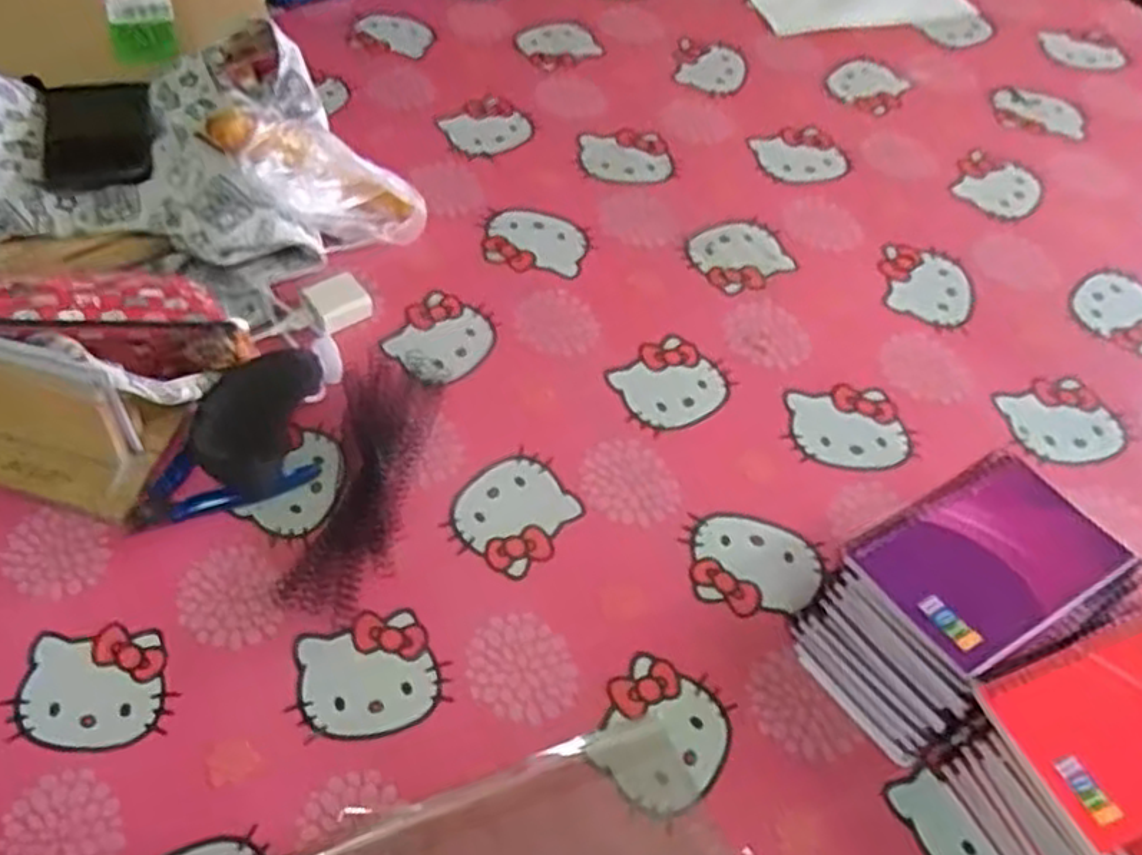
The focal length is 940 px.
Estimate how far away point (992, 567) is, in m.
0.480
